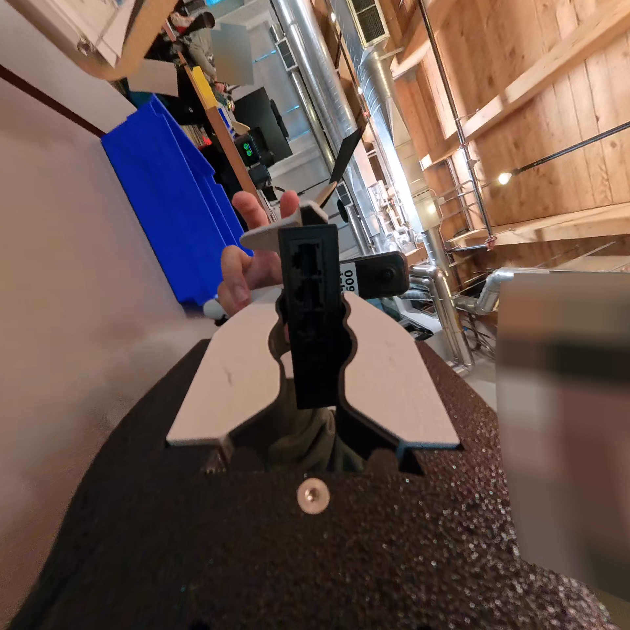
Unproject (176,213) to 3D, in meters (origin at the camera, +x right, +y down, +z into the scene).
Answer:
(-0.198, -0.145, 0.377)

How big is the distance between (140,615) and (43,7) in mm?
333

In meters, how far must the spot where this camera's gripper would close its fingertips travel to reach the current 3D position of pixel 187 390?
0.08

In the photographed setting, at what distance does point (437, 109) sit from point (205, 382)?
4859 mm

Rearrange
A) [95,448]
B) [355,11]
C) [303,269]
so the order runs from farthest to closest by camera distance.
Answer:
[355,11]
[95,448]
[303,269]

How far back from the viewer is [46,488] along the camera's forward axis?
0.15m

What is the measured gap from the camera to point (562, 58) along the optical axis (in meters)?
1.79

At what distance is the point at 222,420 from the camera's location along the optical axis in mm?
66

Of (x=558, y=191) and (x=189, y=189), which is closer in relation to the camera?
(x=189, y=189)

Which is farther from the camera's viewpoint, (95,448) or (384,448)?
(95,448)

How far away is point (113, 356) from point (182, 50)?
4.02 metres

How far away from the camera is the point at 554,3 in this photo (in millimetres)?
2005

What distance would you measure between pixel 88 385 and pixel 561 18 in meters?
3.57

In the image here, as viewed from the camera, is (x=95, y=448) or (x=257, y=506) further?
(x=95, y=448)

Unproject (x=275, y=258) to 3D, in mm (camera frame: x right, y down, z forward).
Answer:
(-36, -51, 240)

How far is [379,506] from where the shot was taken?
0.05m

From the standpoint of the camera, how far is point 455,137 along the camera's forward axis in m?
3.01

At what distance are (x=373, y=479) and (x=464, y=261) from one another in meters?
4.90

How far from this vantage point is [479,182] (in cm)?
344.8

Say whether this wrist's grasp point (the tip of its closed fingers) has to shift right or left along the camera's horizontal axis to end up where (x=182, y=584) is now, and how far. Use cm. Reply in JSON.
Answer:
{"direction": "left", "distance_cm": 1.9}

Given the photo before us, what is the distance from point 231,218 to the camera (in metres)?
0.57

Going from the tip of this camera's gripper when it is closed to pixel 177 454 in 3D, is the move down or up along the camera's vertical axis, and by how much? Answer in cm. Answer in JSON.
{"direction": "down", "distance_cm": 4.2}

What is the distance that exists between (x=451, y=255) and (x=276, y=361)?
469.0 centimetres

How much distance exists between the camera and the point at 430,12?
2.69 metres

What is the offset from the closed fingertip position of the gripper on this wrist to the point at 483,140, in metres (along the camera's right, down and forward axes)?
(1.988, -2.047, 2.969)

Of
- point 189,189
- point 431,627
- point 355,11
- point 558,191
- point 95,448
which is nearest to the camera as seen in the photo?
point 431,627

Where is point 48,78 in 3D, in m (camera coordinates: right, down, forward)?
(-0.334, -0.296, 0.331)
